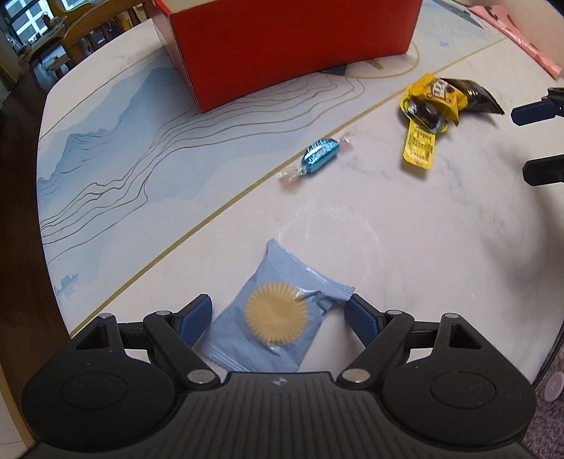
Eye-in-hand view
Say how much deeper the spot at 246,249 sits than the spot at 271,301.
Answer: 2.8 cm
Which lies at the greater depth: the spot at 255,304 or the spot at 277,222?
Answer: the spot at 277,222
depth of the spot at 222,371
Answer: 14.6 cm
